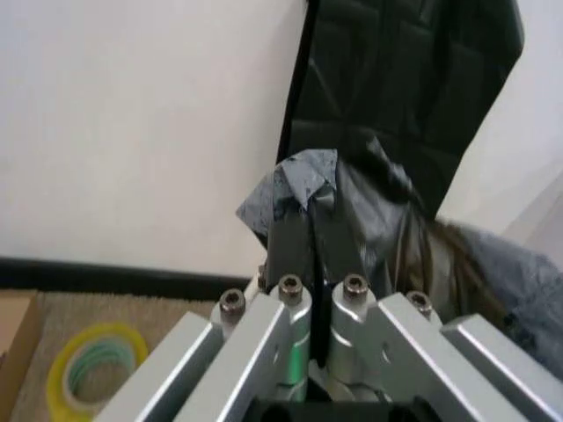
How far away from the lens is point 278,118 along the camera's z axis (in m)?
0.435

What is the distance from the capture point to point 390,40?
377 millimetres

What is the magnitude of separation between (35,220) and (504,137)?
816 millimetres

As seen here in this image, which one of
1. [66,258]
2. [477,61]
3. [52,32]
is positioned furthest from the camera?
[66,258]

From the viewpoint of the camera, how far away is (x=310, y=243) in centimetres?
11.5

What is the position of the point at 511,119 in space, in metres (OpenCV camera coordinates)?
(0.423, -0.129, 0.517)

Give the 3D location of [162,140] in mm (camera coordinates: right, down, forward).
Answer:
(-173, -80, 416)

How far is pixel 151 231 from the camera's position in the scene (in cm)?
48.2

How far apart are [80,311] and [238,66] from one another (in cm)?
41.0

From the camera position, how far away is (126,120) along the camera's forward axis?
39.4 centimetres

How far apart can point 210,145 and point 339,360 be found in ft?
1.246

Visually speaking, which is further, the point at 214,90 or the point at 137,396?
the point at 214,90

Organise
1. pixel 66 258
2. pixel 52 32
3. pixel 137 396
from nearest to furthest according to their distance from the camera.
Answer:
pixel 137 396 → pixel 52 32 → pixel 66 258

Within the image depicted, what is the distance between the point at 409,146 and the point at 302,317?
43.0 centimetres

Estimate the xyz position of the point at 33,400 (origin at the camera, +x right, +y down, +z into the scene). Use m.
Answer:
(-0.341, 0.194, 0.390)

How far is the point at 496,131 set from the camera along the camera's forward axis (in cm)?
52.3

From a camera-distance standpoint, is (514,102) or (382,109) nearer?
(382,109)

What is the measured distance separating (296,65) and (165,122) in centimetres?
19.5

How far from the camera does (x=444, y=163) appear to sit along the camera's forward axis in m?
0.472

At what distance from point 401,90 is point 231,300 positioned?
403mm

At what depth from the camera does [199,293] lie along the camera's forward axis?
21.86 inches

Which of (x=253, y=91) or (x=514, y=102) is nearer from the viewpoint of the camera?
(x=253, y=91)

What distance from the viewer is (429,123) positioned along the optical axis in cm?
44.0
